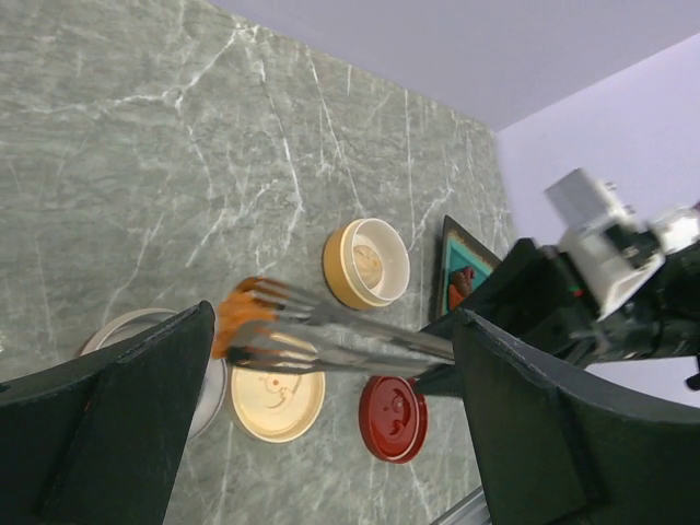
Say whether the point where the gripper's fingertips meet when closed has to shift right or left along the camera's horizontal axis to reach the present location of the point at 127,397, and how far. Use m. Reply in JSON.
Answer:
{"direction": "left", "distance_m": 0.043}

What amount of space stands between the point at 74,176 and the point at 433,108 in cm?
68.4

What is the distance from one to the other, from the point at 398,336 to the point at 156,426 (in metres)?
0.217

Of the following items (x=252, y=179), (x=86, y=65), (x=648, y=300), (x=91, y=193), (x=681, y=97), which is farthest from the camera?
(x=681, y=97)

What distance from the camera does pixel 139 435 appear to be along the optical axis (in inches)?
3.89

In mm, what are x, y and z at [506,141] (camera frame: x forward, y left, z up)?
(1061, -394, 308)

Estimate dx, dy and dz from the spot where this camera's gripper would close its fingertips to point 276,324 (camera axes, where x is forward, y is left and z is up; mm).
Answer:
(86, 34, -15)

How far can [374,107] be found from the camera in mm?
721

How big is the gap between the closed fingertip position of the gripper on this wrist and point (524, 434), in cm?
7.6

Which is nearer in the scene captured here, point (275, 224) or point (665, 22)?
point (275, 224)

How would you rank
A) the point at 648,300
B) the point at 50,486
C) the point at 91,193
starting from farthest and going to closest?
1. the point at 91,193
2. the point at 648,300
3. the point at 50,486

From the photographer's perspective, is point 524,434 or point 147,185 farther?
point 147,185

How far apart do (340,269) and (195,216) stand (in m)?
0.178

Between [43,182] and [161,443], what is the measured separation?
34.6 centimetres

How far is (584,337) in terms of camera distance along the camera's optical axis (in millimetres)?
234

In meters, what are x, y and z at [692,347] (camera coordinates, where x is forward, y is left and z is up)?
(0.282, -0.229, -0.055)

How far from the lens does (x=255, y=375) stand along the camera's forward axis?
1.453 feet

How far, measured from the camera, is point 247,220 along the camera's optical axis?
1.614 feet

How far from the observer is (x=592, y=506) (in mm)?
67

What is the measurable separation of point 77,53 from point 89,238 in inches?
7.28

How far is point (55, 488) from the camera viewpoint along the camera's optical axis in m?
0.072

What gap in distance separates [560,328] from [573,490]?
18.8 cm

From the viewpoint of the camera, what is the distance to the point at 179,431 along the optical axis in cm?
12.2

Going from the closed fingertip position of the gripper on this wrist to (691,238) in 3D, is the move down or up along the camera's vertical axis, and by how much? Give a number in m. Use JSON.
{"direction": "up", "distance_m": 0.030}

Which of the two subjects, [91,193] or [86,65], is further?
[86,65]

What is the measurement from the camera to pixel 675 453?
4.8 cm

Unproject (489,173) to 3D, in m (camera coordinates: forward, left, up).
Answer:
(0.974, -0.321, 0.210)
